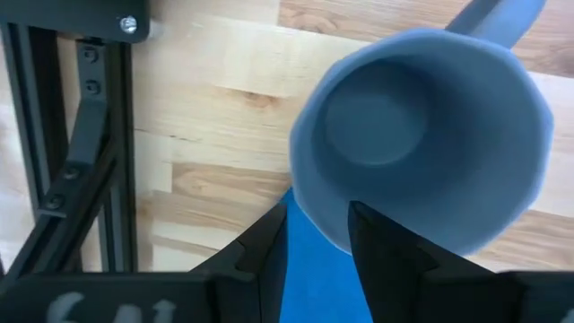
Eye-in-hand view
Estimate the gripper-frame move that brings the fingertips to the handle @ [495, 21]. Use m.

right: 0.058 meters, up: 0.068 meters and forward: 0.010 meters

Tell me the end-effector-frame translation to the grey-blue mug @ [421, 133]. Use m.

right: 0.069 meters, up: 0.013 meters and forward: 0.074 meters

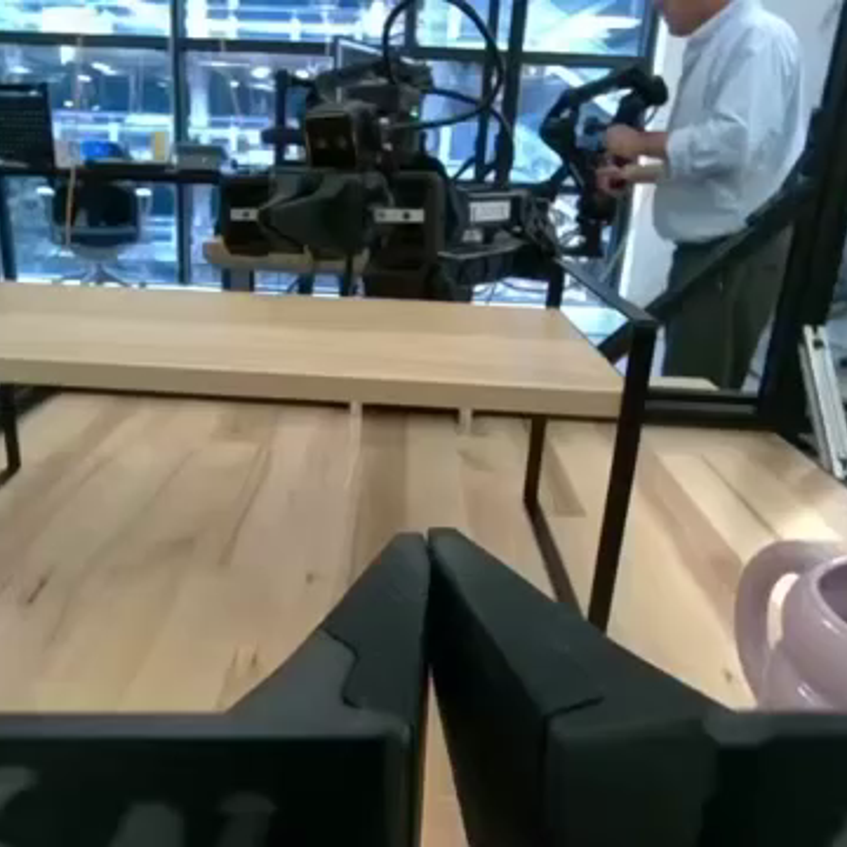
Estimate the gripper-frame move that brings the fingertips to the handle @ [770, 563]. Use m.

right: 0.174 meters, down: 0.113 meters and forward: 0.198 meters

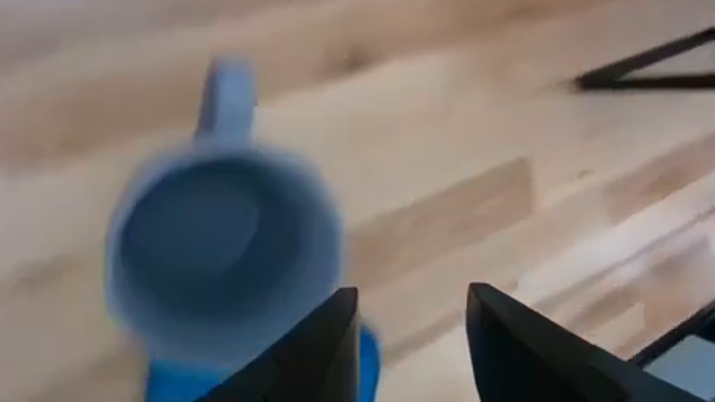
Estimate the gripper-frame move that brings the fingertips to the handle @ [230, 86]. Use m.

left: 0.060 meters, up: 0.037 meters and forward: 0.096 meters

